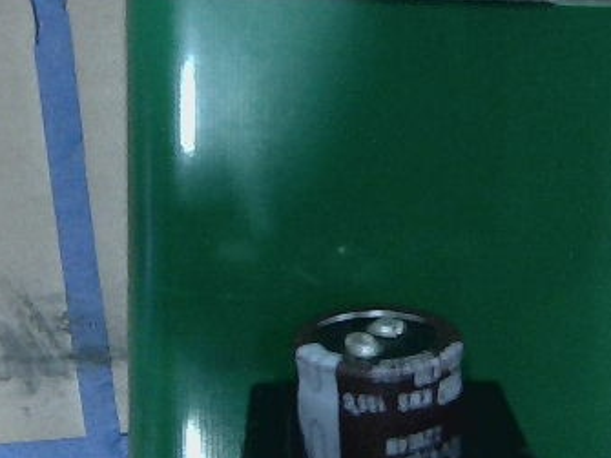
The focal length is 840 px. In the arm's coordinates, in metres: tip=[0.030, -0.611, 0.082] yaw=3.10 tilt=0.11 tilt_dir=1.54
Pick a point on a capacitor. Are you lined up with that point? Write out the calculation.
Capacitor: pixel (382, 420)
Going straight down, the gripper lands at: (373, 433)
Error right in the picture ≈ -0.001 m
Error up in the picture ≈ 0.015 m
Picture right, in the arm's axes = (cos(yaw), sin(yaw)) = (cos(3.10), sin(3.10)) = (-0.999, 0.042)
Picture up, in the arm's axes = (-sin(yaw), cos(yaw)) = (-0.042, -0.999)
Move = error right × picture right + error up × picture up = -0.001 × (-0.999, 0.042) + 0.015 × (-0.042, -0.999) = (0.000, -0.015) m
Goal = tip + move = (0.030, -0.611) + (0.000, -0.015) = (0.030, -0.626) m
Length of the move = √(0.000² + (-0.015)²) = 0.015 m
Lined up (within 0.02 m)? 0.015 < 0.02, so yes
